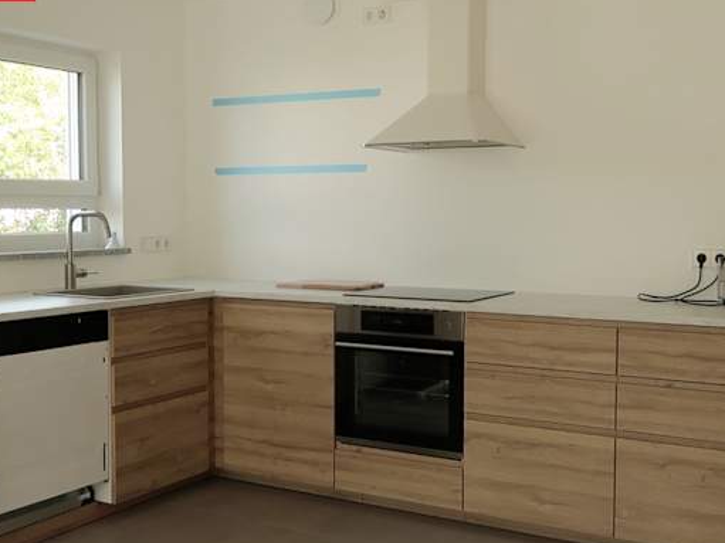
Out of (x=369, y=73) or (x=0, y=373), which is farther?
(x=369, y=73)

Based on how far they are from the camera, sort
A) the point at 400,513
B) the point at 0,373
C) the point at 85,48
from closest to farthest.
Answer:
1. the point at 0,373
2. the point at 400,513
3. the point at 85,48

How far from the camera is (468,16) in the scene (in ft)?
13.0

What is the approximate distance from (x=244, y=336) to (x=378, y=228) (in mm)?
856

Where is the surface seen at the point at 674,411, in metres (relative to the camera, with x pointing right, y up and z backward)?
(1.06, -0.48, -3.14)

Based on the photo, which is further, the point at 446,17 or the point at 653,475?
the point at 446,17

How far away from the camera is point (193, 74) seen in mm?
4901

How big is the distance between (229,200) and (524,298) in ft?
5.90

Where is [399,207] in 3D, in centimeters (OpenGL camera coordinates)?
(17, 30, -435)

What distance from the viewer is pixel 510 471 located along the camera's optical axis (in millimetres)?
3440

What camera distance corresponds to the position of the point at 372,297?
3.81m

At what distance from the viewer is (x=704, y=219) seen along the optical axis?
368 cm

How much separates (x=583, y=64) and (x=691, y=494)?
180 centimetres

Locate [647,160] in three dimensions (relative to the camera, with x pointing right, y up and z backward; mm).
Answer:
(1166, 452, -3772)

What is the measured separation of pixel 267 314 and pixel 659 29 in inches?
78.8

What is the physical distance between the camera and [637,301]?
3671mm

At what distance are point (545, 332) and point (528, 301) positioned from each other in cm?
31

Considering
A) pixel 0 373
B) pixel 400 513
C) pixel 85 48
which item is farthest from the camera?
pixel 85 48

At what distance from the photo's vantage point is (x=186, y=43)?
4.90 meters

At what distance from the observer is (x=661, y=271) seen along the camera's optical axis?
3.77 metres

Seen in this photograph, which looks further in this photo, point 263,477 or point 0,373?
point 263,477

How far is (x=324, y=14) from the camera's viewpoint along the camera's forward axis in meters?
4.44

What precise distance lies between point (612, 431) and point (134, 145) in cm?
273
